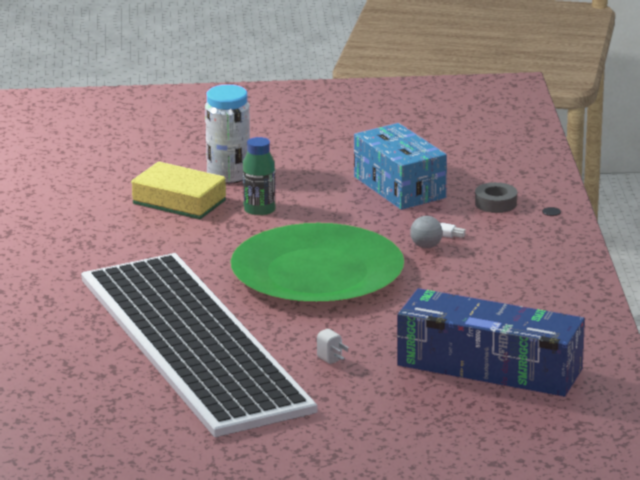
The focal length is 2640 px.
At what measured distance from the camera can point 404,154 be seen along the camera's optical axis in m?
3.569

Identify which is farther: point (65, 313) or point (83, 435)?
point (65, 313)

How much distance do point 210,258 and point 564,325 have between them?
0.542 meters

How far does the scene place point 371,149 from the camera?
359.9 cm

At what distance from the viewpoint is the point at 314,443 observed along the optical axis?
9.908ft

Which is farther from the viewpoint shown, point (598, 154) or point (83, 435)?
point (598, 154)

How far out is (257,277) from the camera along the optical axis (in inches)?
132.61

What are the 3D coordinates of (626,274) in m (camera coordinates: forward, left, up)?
(4.729, -0.548, -0.062)

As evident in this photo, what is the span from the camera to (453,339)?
3.135 meters

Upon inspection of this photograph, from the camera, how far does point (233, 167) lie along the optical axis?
142.83 inches

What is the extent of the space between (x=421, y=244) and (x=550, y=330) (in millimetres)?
377

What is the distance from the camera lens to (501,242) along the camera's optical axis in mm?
3478

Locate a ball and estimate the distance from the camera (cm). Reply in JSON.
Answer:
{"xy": [426, 232], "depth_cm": 343.6}

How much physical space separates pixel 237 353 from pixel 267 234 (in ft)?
1.065

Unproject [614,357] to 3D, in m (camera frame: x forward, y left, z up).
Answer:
(3.197, -0.356, -0.142)

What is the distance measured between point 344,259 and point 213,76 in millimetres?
2174

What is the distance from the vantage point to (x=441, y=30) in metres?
4.549

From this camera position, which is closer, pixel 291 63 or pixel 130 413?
pixel 130 413
